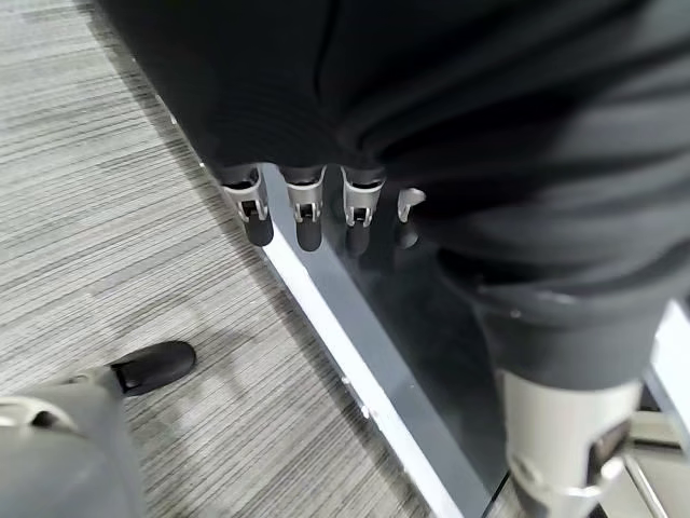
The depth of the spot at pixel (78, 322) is 49.2 cm.
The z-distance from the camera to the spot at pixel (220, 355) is 56.5 cm.
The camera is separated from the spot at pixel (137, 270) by 53.8 cm.
